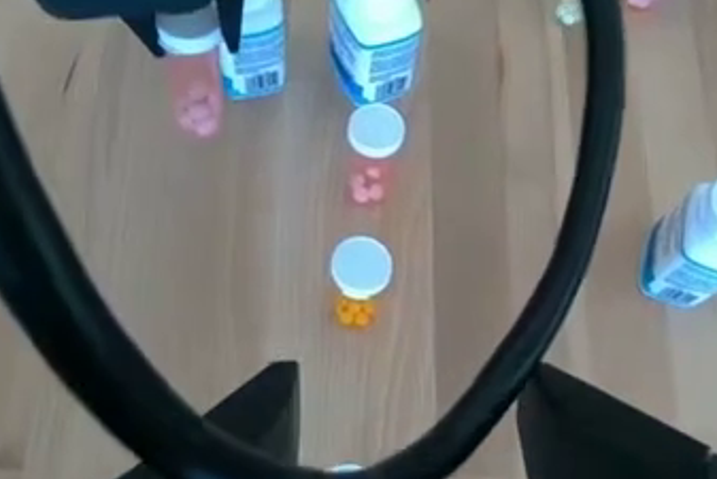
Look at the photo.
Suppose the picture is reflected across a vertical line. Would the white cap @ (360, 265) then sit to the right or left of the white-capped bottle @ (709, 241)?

right

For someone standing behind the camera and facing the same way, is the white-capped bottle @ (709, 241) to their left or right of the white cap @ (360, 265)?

right

